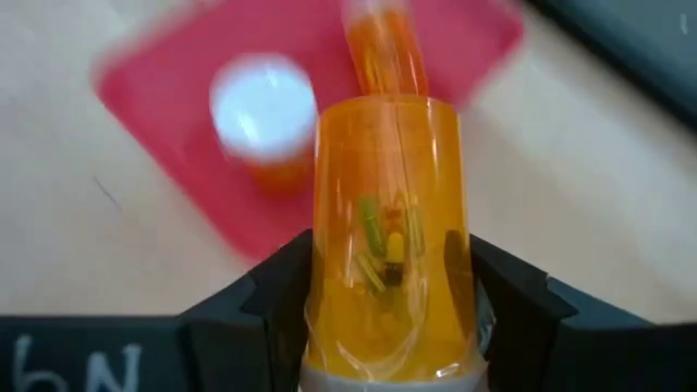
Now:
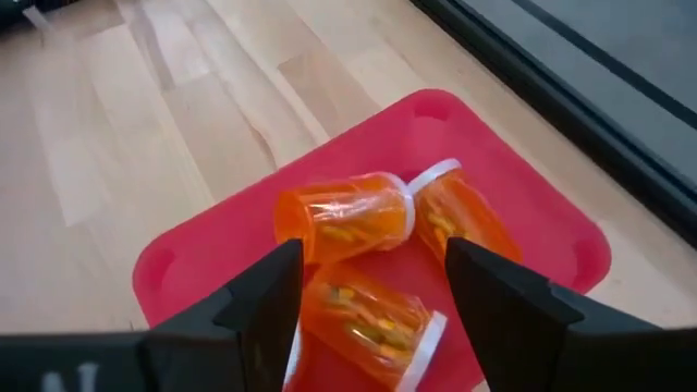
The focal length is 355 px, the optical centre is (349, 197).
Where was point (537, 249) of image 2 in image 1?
[460, 57]
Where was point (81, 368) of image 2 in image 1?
on the gripper
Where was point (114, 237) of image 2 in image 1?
[35, 112]
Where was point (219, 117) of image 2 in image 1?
out of view
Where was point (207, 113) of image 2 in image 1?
out of view
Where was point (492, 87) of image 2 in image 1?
out of view
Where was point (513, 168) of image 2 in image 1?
out of view
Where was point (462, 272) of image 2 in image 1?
on the gripper
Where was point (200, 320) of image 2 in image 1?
on the gripper
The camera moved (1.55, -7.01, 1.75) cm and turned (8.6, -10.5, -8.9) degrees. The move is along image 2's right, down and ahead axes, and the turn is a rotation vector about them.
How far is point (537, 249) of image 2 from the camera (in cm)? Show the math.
Same point in image 1: (460, 57)
Lens distortion: small
Corrected for the turn = (460, 57) rotated by (-8.6, 10.5, 8.9) degrees = (547, 131)
Shift in y = 131 − 249 = -118 px
Pixels from centre = 131 − 197 = -66 px
Depth = (focal length × move down − pixels from centre × move ahead) ÷ shift = (355 × (-7.01) − (-66) × 1.75) ÷ (-118) = (-2488.55 − (-115.5)) ÷ (-118) = -2373.05 ÷ (-118) = 20.1 cm
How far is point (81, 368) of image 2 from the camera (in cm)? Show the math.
Same point in image 1: it moves with the camera, so can't triangulate
Depth ≈ 3.5 cm
